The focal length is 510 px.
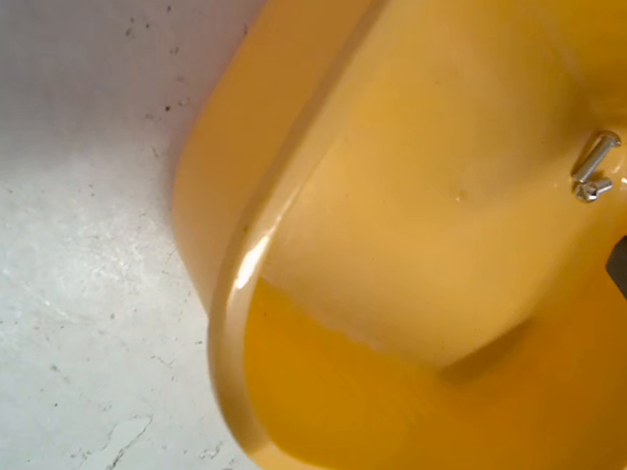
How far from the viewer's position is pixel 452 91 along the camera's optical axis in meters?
0.182

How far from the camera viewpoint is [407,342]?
0.751 feet

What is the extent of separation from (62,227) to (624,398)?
0.249m

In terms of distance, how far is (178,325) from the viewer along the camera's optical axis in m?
0.163

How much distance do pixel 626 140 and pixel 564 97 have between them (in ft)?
0.160

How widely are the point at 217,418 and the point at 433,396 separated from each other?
9.7 cm

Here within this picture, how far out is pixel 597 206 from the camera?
0.264m

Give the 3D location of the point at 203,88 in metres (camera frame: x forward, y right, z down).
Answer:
(0.135, -0.030, -0.037)

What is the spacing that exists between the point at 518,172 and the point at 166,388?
160 mm

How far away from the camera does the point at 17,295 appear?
131mm

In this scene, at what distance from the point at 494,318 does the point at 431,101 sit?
4.82 inches

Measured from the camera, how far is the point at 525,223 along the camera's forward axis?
0.785ft

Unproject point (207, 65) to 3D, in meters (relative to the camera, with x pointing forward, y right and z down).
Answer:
(0.133, -0.029, -0.042)

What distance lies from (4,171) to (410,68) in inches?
4.80

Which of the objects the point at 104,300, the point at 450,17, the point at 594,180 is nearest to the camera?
the point at 104,300

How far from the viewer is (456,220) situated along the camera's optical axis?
0.213 m

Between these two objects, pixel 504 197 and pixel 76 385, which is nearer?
pixel 76 385

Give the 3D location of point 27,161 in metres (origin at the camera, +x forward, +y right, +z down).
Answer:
(0.118, -0.070, -0.017)

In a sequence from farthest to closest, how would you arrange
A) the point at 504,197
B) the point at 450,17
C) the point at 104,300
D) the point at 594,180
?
the point at 594,180, the point at 504,197, the point at 450,17, the point at 104,300

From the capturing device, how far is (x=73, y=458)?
0.163m

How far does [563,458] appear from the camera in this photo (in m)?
0.240

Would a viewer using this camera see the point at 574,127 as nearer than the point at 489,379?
Yes
